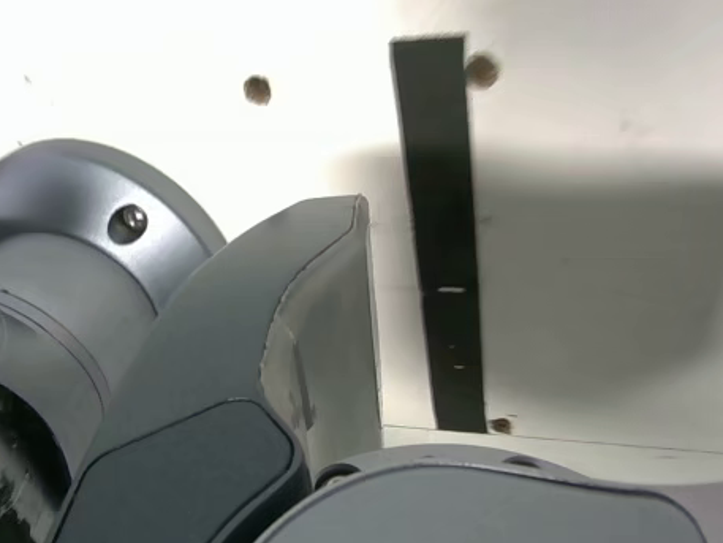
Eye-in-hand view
### What distance separates the spot at pixel (370,29) from the spot at pixel (608,287)? Use cm.
10.5cm

### What distance separates the spot at pixel (285,155) from the spot at pixel (484,246)? Use cm.
6.8cm

### What distance separates the spot at pixel (49,436) from the spot at pixel (41,417)? Use cm.
0.7cm

### Is the spot at pixel (370,29) nearer the camera than the spot at pixel (285,155) is? Answer yes or no.
yes

### What's the camera's distance to the spot at pixel (608,287)? Use cm.
19.1cm

